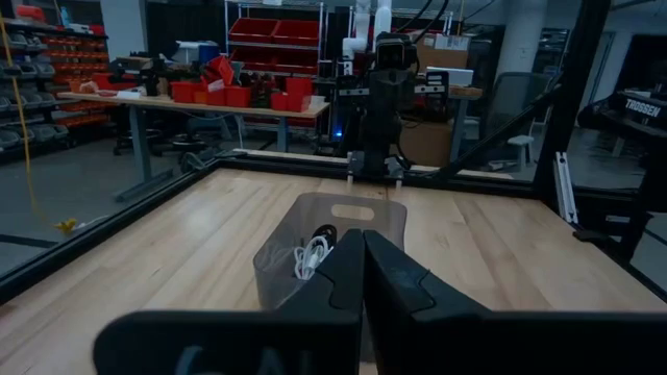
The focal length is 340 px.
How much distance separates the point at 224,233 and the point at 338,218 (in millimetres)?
184

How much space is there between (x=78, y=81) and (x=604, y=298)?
10.866 feet

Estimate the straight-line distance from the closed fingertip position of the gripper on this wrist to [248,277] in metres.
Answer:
0.333

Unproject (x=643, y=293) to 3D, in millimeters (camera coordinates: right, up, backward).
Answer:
(397, -132, -430)

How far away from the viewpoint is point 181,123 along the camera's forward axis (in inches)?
146.36

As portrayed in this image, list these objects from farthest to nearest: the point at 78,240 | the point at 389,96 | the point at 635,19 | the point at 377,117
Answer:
the point at 635,19 → the point at 377,117 → the point at 389,96 → the point at 78,240

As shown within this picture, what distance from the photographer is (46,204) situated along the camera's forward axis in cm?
253.4

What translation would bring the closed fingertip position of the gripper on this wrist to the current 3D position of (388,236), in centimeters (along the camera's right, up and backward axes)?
(5.8, -4.1, -33.0)

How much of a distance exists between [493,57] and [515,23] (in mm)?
464

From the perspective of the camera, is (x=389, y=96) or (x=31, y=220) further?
(x=31, y=220)

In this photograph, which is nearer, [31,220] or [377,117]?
[377,117]

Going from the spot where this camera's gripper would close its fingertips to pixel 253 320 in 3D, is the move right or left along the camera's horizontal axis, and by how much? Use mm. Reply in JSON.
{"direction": "left", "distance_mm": 18}

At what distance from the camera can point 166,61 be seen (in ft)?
8.795

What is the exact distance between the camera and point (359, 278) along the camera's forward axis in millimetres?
72

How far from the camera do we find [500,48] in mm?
4489

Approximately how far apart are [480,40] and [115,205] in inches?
183.21

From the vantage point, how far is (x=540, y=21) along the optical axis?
425.5cm

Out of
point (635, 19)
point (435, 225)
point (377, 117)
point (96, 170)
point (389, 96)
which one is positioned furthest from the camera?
point (635, 19)

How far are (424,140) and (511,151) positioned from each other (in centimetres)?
71.5

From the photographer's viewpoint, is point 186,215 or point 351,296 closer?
point 351,296

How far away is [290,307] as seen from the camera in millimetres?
60

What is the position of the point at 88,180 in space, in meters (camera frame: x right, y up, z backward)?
(-2.256, 0.092, -3.043)

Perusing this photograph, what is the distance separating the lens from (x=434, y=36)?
94.77 inches

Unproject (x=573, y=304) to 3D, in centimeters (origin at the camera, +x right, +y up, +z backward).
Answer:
(28.2, -13.5, -39.6)

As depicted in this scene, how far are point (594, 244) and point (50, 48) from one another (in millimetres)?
5071

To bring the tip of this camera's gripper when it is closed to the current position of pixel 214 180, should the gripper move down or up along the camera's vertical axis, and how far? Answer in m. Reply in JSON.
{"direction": "up", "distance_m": 0.041}

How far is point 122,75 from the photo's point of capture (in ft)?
8.494
